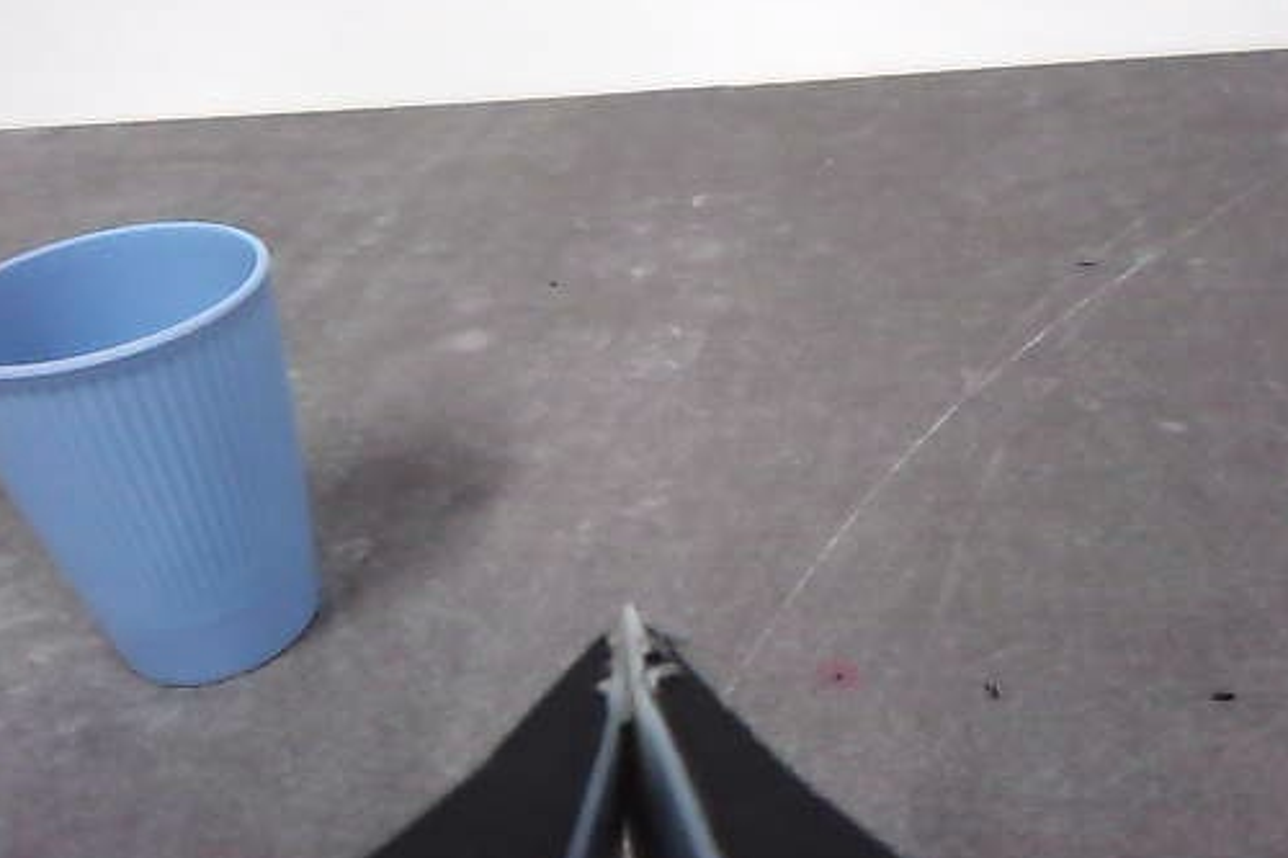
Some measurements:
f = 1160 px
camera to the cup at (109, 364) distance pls 25.3 centimetres
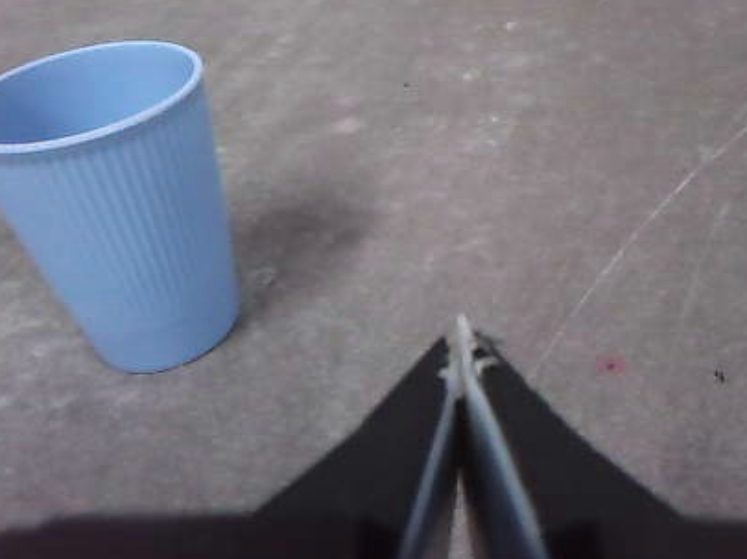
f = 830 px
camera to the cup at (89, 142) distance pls 25.4 centimetres
